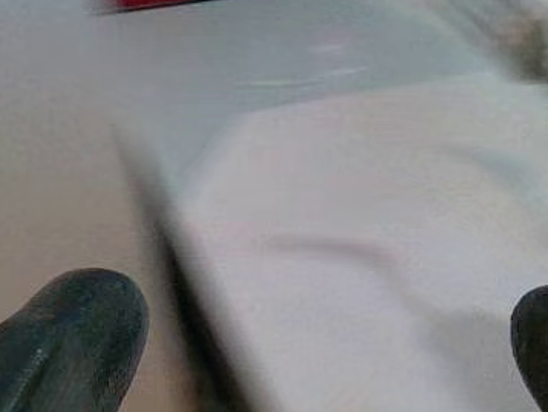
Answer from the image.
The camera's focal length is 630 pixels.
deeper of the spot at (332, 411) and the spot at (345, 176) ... The spot at (345, 176)
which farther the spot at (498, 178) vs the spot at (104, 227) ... The spot at (498, 178)
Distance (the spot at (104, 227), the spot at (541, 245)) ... 0.20 m
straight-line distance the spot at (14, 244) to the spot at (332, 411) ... 0.16 m
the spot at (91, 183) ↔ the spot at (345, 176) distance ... 0.15 m
